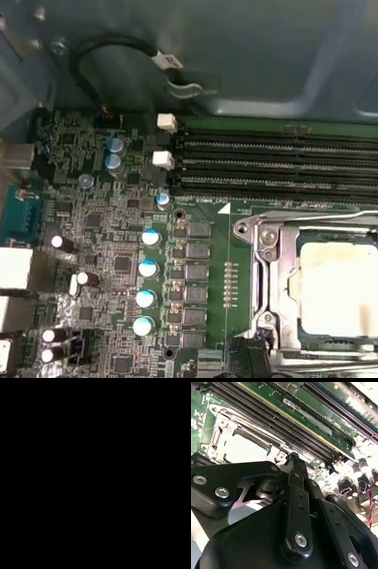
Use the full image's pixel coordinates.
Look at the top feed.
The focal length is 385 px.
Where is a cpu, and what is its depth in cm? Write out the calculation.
Location: (342, 289)
Opposite edges: (340, 242), (340, 336)
Size in pixels = 336 - 242 = 94 px
Real size: about 4.4 cm
Depth = focal length * real size / size in pixels = 385 * 4.4 / 94 = 18.0 cm
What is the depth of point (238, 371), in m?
0.121
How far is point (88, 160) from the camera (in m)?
0.203
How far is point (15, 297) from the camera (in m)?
0.162
